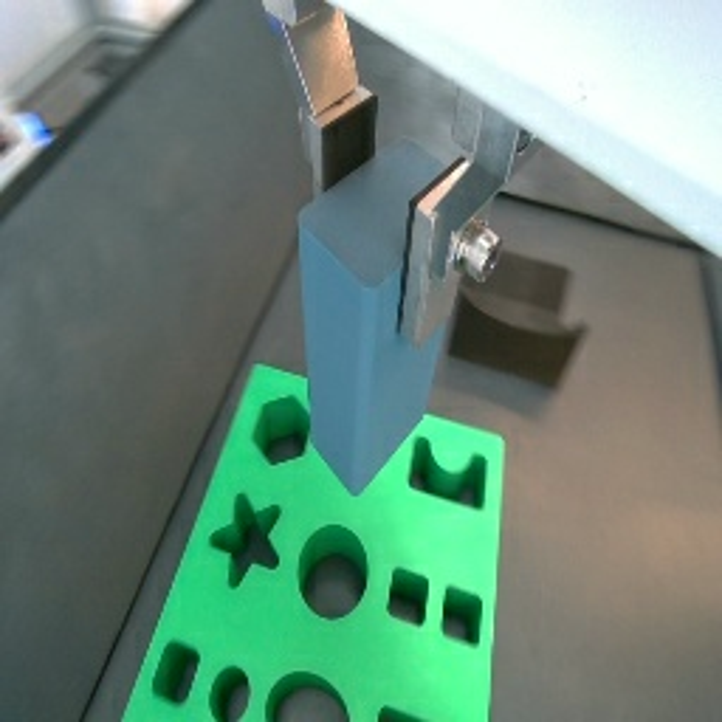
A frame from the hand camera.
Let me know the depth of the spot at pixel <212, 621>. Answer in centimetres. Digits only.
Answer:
31.2
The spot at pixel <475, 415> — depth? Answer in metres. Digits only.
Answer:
0.449
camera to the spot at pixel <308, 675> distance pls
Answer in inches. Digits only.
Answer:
12.0
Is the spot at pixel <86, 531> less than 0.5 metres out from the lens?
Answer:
yep
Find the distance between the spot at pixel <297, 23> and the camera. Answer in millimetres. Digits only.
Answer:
117
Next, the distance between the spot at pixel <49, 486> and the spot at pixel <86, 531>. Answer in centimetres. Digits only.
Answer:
3.8
